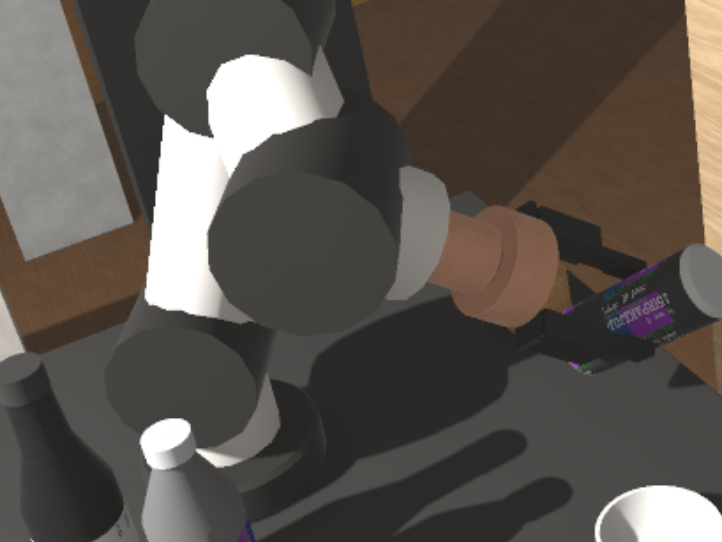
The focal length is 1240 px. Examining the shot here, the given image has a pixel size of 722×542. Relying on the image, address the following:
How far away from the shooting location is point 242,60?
0.738m

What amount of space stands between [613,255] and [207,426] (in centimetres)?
31.1

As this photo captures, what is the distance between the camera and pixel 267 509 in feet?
3.040

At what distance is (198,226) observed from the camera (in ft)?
2.710

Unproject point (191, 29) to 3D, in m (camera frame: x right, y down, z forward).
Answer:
(-0.100, -0.143, 0.732)

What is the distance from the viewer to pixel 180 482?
0.733m

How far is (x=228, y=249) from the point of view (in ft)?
2.307

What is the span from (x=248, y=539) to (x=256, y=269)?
0.570ft

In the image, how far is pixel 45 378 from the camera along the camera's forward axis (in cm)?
73.8

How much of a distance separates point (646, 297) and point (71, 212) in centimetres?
220.0

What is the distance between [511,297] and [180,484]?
0.759 ft

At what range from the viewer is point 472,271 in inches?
30.73

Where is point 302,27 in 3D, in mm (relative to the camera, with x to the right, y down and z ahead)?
(-34, -143, 726)

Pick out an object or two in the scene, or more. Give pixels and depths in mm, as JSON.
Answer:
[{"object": "bowl", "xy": [661, 534], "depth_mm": 830}, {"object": "can", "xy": [662, 301], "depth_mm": 827}]

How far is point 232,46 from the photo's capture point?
735 mm
